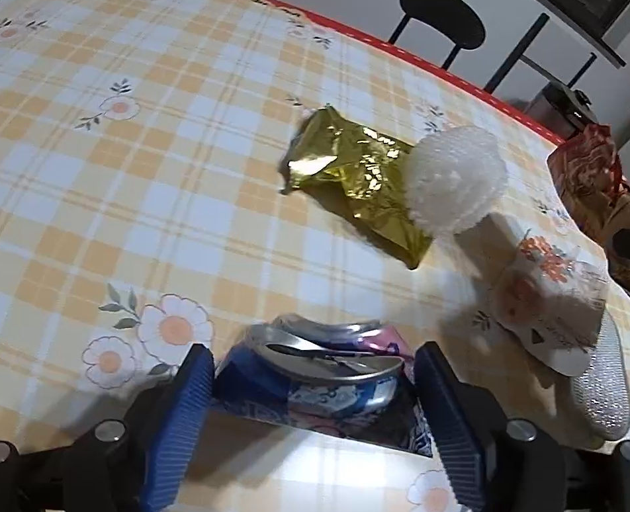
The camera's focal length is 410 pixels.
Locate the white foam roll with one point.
column 458, row 181
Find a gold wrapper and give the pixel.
column 359, row 181
